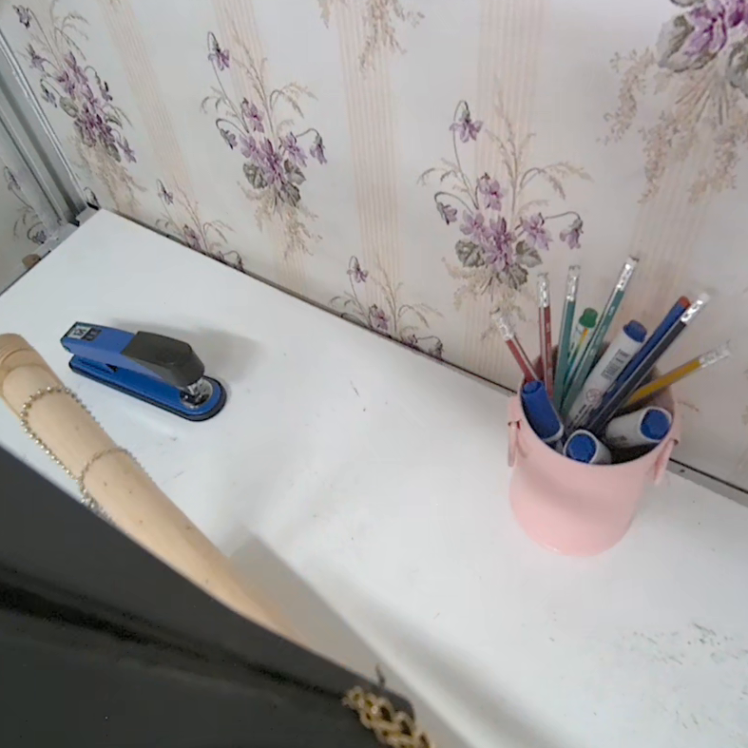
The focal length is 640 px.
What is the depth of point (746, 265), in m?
0.38
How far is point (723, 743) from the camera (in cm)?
39.2
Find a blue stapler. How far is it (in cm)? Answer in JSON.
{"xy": [143, 364], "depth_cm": 52.2}
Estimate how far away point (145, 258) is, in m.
0.66
